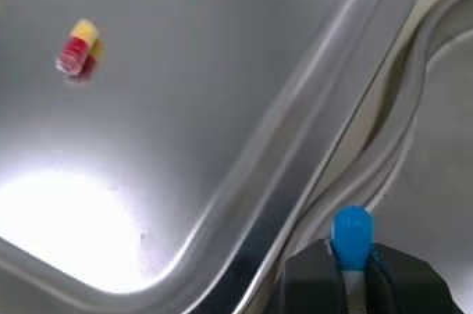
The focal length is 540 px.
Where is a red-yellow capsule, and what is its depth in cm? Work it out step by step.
Position in the image: (74, 56)
Edges: (64, 73), (89, 23)
Apparent size = √((89 − 64)² + (73 − 23)²) = 56 px
Actual size ≈ 1.9 cm
Depth = focal length × actual size ÷ apparent size = 540 × 1.9 ÷ 56 = 18.3 cm
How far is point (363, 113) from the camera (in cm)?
17.0
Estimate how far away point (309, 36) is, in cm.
19.4
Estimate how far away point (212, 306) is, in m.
0.133
